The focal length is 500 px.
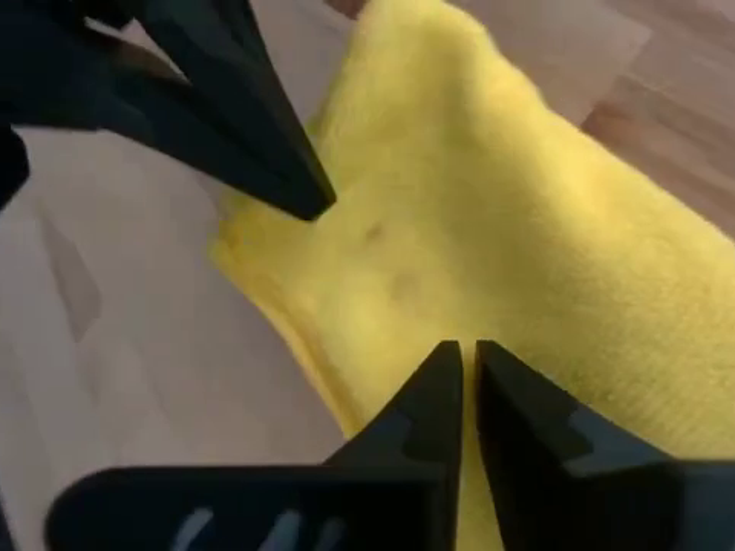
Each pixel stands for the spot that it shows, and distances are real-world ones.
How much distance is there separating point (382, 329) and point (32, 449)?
9.40 inches

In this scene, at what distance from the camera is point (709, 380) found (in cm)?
10.4

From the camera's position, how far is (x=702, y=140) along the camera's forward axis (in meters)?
0.119

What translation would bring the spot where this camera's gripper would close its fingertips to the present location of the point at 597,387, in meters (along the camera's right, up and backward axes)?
(0.034, -0.009, -0.010)

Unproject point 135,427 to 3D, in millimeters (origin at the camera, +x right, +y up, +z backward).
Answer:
(-104, -69, -236)

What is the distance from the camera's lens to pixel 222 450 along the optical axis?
20.2 centimetres

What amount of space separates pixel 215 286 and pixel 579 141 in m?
0.157

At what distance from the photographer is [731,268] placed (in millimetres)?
105

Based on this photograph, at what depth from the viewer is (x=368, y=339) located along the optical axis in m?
0.152

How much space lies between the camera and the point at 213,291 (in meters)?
0.220

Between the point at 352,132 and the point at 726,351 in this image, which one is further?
the point at 352,132

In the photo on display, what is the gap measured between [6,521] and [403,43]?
319 millimetres

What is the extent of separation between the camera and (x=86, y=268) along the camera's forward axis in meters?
0.283

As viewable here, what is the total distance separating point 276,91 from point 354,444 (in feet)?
0.322

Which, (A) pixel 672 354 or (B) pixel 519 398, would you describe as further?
(A) pixel 672 354

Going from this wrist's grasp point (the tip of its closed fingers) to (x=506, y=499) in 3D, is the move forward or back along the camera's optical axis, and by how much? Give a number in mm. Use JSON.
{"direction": "back", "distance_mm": 29}

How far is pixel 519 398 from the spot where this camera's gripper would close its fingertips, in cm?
3.4

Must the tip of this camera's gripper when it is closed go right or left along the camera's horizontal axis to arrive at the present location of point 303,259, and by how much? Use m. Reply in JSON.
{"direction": "left", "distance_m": 0.043}

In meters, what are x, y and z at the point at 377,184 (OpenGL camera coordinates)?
(0.004, 0.028, -0.153)

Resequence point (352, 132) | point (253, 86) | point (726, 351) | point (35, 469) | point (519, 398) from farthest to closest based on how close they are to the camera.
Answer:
point (35, 469) → point (352, 132) → point (253, 86) → point (726, 351) → point (519, 398)

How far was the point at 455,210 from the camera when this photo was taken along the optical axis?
0.466 feet

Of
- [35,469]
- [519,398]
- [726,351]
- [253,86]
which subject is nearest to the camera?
[519,398]

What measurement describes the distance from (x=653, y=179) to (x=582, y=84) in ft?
0.120

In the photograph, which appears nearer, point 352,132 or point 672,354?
point 672,354

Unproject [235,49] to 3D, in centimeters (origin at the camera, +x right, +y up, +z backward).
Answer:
(-3.0, 5.2, -11.9)

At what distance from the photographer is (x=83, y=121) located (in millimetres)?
125

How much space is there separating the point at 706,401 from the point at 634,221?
45mm
